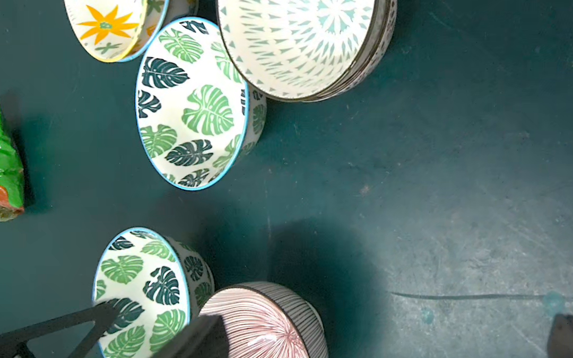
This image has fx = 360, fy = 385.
### I want to know how far the spot at pixel (x=489, y=200) is from the camera. Measure in mm. Just the number.
214

### What distance separates the spot at pixel (x=461, y=205) from the camera? Measure in mm. Just the number.
226

### How far is the spot at pixel (x=294, y=228) from where the picture was taken? Measure in mm. Just the number.
313

### what is distance of the spot at pixel (x=534, y=331) to the camera
Measure in mm. Just the number.
207

### Which is nearest the camera out of the spot at pixel (x=497, y=81) and the spot at pixel (x=390, y=264)?
spot at pixel (x=497, y=81)

### The spot at pixel (x=472, y=337) — depth? Measure in mm. Just the number.
232

### Can you measure the spot at pixel (x=461, y=205) to the spot at pixel (x=534, y=331)? Measure in mm. Just the number.
85

